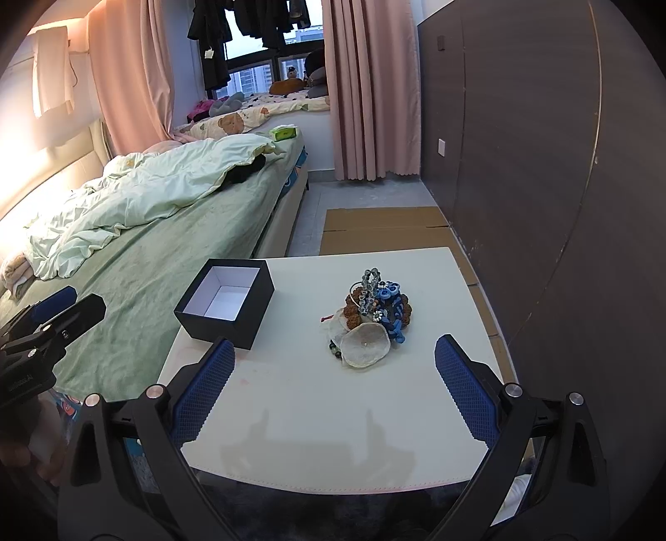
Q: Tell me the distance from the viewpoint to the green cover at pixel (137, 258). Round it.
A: 53 cm
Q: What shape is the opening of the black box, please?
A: Roughly square
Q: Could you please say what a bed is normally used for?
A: A bed is normally used for sleeping or resting on.
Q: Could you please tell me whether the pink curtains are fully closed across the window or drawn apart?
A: Drawn apart
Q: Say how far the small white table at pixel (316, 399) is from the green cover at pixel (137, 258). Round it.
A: 60 cm
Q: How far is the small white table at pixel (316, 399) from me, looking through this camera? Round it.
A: 26 cm
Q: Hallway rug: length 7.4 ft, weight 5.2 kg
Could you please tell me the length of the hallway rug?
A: The hallway rug is 7.4 ft long.
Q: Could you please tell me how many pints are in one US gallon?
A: 8 pints
